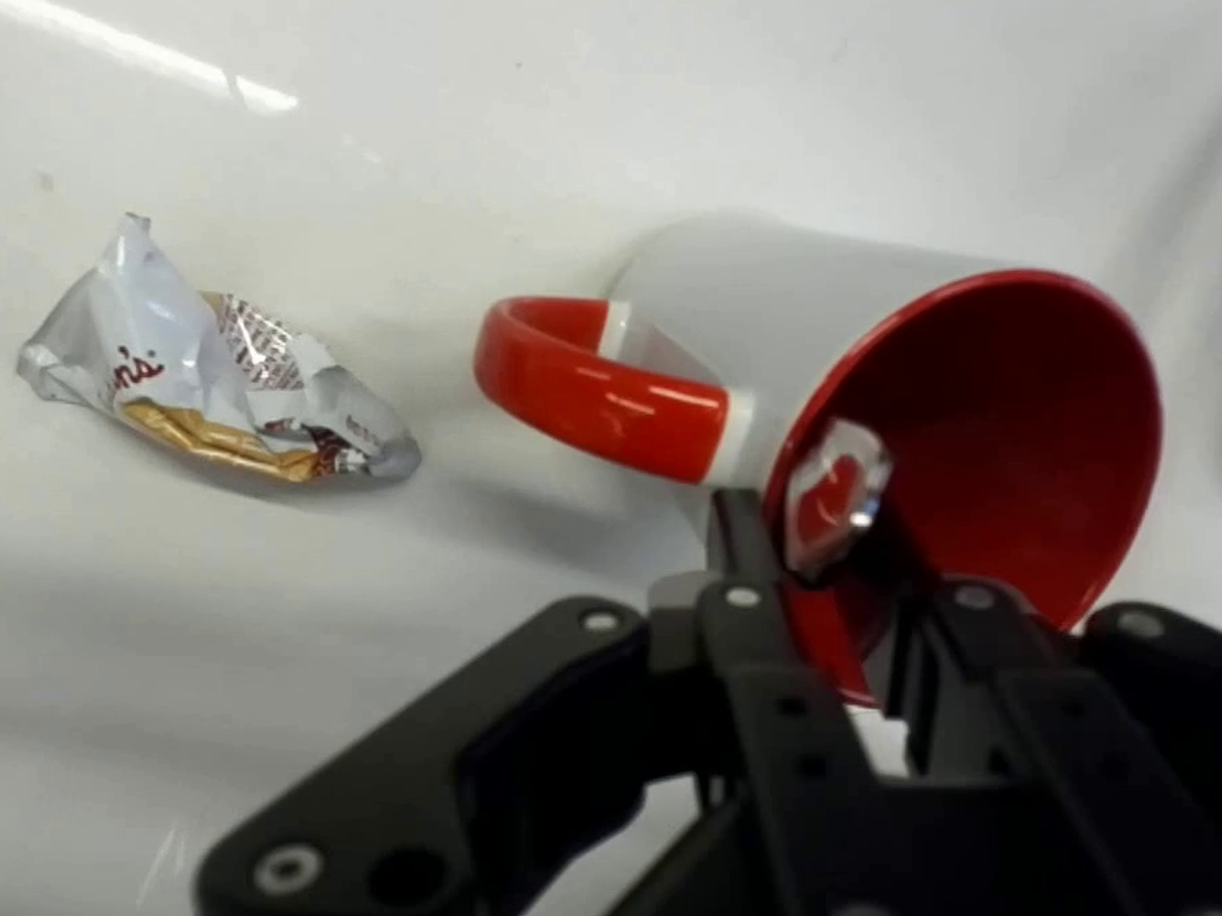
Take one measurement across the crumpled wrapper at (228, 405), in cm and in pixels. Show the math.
Physical size ≈ 7.0 cm
Opposite edges: (69, 290), (329, 478)
Size in the image = sqrt((329 - 69)^2 + (478 - 290)^2) = 321 px
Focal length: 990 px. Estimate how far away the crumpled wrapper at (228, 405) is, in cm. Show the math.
Distance = focal length * physical size / size in the image = 990 * 7.0 / 321 = 21.6 cm
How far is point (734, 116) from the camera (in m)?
0.260
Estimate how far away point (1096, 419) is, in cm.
18.9
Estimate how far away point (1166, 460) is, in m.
0.333
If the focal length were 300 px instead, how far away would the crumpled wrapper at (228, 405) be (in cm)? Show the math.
Distance = focal length * physical size / size in the image = 300 * 7.0 / 321 = 6.5 cm
